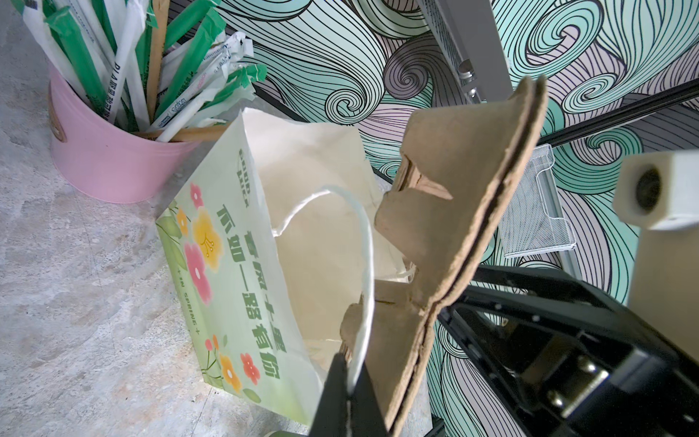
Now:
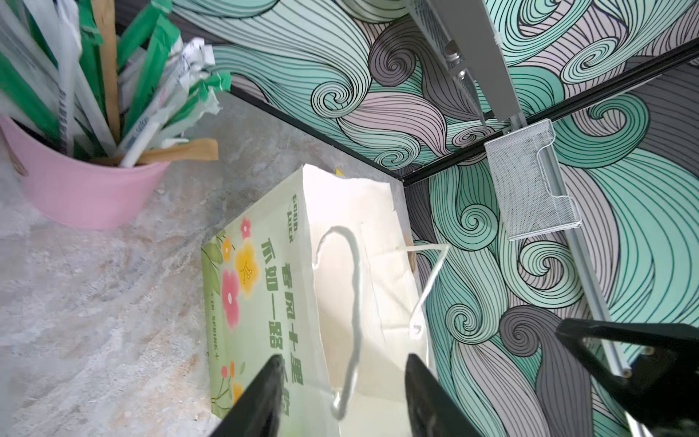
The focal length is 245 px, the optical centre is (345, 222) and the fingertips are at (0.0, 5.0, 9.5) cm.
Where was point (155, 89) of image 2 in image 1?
[194, 73]
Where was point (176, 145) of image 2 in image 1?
[212, 125]
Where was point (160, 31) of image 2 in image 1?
[209, 21]
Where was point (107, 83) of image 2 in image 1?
[152, 63]
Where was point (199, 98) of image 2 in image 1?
[240, 84]
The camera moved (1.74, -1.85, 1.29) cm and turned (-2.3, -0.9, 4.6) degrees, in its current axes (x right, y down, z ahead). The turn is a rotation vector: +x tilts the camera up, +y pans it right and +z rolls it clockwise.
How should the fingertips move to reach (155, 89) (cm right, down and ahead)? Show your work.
Match in image 1: (194, 73)
Lens distortion: small
Corrected for the turn = (194, 73) rotated by (2.3, 0.9, -4.6) degrees = (184, 74)
Shift in x = 184 − 155 = 29 px
Pixels from centre = 184 − 345 = -161 px
Depth = (focal length × move right − pixels from centre × move ahead) / shift = (245 × 1.74 − (-161) × 1.29) / 29 = (426.3 − (-207.69)) / 29 = 633.99 / 29 = 21.9 cm
Right of the camera ≈ -16.9 cm
Down from the camera ≈ -11.3 cm
From the fingertips = (right, down, depth) − fingertips = (-16.9, -11.3, 21.9) − (0.0, 5.0, 9.5) = (-16.9, -16.3, 12.4) cm
Between the fingers? no
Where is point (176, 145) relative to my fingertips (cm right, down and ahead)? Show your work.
Match in image 1: (212, 125)
Lens distortion: small
Corrected for the turn = (212, 125) rotated by (2.3, 0.9, -4.6) degrees = (207, 125)
Shift in x = 207 − 176 = 31 px
Pixels from centre = 207 − 345 = -138 px
Depth = (focal length × move right − pixels from centre × move ahead) / shift = (245 × 1.74 − (-138) × 1.29) / 31 = (426.3 − (-178.02)) / 31 = 604.32 / 31 = 19.5 cm
Right of the camera ≈ -13.4 cm
Down from the camera ≈ -5.8 cm
From the fingertips = (right, down, depth) − fingertips = (-13.4, -5.8, 19.5) − (0.0, 5.0, 9.5) = (-13.4, -10.8, 10.0) cm
Between the fingers? no
